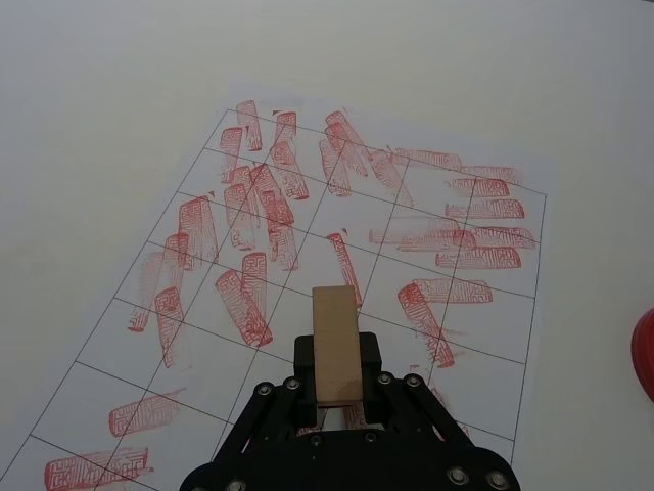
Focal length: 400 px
### Estimate how far from the lens the surface at column 332, row 30 is. Roughly is fine.
The scene depth at the surface at column 332, row 30 is 270 millimetres.

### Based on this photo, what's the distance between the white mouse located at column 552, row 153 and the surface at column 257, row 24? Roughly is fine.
I can't spot any white mouse.

### At which pixel can you see the red-marked paper, and how far away, in millimetres?
column 449, row 277, 200 millimetres

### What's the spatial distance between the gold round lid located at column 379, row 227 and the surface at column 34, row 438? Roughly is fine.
I can't find the gold round lid in this picture.

### Find a wooden stamp. Give the pixel, then the depth in millimetres.
column 337, row 344, 160 millimetres

